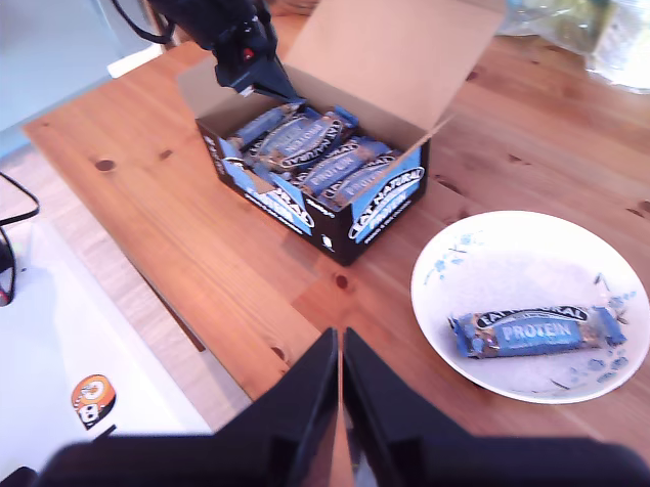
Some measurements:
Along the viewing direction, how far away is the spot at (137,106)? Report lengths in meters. 0.735 meters
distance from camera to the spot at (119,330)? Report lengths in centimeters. 45.3 centimeters
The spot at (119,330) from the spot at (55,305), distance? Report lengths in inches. 3.4 inches
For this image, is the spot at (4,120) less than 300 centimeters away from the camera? Yes
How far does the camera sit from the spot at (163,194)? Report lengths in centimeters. 59.5 centimeters
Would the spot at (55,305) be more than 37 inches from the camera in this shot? No
